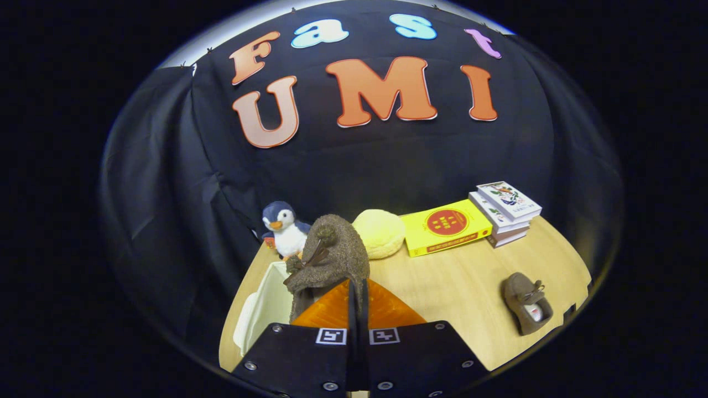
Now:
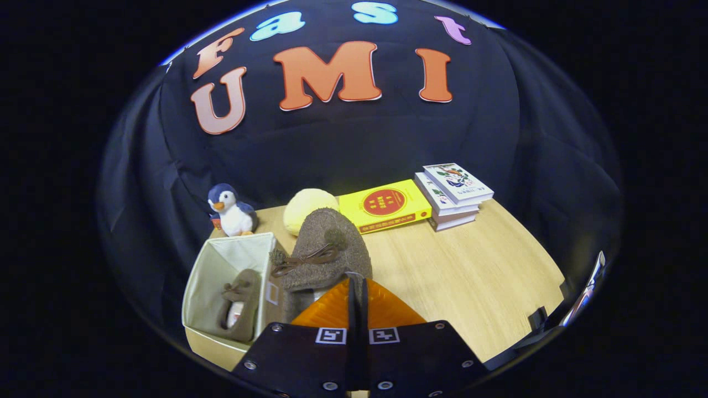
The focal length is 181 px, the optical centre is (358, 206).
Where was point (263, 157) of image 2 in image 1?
[318, 174]
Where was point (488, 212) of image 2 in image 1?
[535, 227]
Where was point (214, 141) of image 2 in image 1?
[260, 154]
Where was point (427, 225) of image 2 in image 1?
[486, 242]
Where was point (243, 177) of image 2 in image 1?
[294, 194]
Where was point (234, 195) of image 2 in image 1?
[292, 215]
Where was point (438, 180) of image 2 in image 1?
[493, 199]
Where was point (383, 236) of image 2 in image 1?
[448, 255]
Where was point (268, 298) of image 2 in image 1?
hidden
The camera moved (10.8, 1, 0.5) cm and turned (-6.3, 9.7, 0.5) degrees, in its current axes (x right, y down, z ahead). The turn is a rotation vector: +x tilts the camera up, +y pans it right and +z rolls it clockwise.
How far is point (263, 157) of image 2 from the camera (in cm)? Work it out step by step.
Match in image 1: (318, 174)
Lens distortion: too large to triangulate
Depth ≈ 64.5 cm
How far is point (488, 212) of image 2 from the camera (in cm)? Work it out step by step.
Match in image 1: (535, 227)
Lens distortion: too large to triangulate
Depth ≈ 52.2 cm
